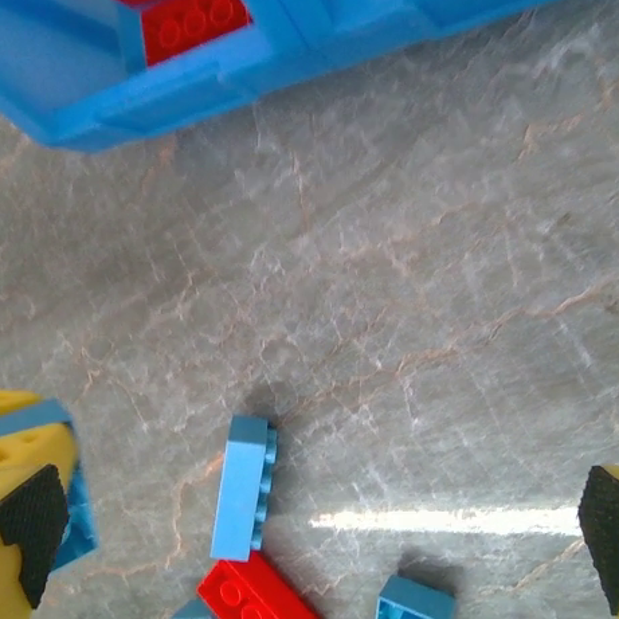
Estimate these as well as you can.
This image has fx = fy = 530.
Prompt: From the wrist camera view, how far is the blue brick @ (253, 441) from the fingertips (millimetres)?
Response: approx. 168 mm

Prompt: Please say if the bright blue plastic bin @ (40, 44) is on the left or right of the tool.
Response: left

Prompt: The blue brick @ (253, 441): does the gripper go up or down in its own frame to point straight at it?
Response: down

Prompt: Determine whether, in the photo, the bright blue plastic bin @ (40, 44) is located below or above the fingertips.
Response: above

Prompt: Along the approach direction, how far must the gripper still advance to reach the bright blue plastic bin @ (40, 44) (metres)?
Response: approx. 0.215 m

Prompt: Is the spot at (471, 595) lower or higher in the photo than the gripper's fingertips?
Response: lower

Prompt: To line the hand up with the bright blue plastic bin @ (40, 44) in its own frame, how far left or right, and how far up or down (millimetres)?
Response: left 138 mm, up 70 mm

